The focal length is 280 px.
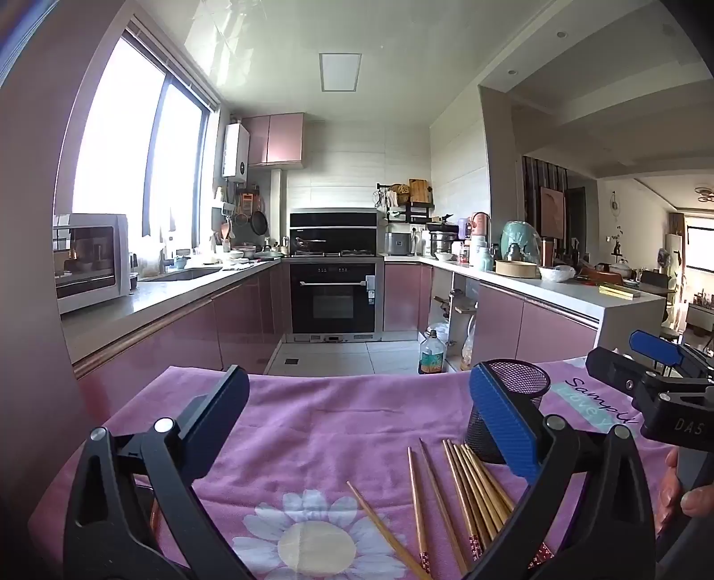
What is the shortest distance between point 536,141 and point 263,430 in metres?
3.902

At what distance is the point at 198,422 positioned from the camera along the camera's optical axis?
6.4cm

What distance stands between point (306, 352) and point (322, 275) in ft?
2.294

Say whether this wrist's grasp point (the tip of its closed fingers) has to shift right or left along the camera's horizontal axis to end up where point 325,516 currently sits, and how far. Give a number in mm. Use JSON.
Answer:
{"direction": "left", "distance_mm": 30}

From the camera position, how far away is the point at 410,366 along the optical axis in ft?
6.862

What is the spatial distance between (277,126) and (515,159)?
2.303 m

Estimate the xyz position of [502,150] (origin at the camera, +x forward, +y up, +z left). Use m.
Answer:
(1.692, 1.050, -1.086)

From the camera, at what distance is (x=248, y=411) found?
330mm

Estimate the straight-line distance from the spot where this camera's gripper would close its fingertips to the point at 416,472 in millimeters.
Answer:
198

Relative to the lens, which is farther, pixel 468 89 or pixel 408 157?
pixel 408 157

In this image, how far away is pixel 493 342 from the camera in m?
1.262

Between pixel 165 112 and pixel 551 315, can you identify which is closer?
pixel 551 315

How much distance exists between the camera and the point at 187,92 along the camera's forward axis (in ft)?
4.645

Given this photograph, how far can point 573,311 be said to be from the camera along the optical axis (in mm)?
705

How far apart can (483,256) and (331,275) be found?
53.40 inches

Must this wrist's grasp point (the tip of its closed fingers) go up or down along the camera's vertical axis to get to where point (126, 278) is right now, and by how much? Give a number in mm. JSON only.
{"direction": "up", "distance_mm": 67}

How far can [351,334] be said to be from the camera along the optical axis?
2564 mm

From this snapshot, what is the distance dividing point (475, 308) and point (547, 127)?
2372 millimetres

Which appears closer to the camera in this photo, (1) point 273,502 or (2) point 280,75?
(1) point 273,502

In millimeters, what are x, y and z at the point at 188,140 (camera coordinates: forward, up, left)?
(1713, 1233, 1428)

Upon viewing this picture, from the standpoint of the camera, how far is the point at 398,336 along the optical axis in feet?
8.555

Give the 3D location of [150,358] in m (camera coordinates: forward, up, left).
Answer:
(0.533, -0.178, 0.532)

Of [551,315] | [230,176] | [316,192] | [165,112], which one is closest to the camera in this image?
[551,315]

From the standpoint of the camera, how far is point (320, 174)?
2.833 meters

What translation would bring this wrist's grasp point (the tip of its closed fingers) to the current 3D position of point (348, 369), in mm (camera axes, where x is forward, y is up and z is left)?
(1923, -585, 85)

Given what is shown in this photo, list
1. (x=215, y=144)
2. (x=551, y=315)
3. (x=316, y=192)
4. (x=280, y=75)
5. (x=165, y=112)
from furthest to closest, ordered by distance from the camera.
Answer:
(x=316, y=192) > (x=215, y=144) > (x=280, y=75) > (x=165, y=112) > (x=551, y=315)

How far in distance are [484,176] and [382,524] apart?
6.974 feet
